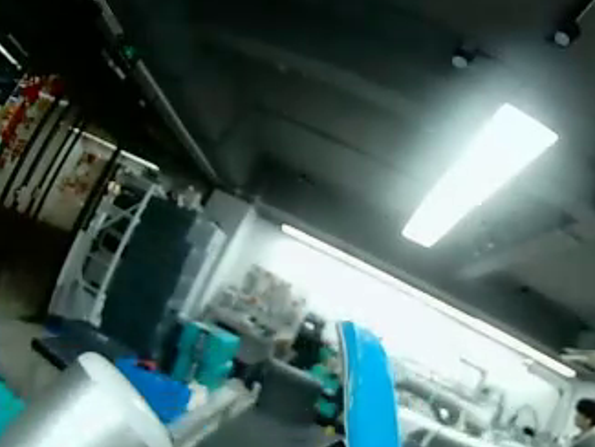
the spot at pixel 367,193 depth estimate:
15.2 feet
the spot at pixel 99,255 camera distance:
14.1 feet
distance camera to the spot at pixel 445,136:
9.8 feet
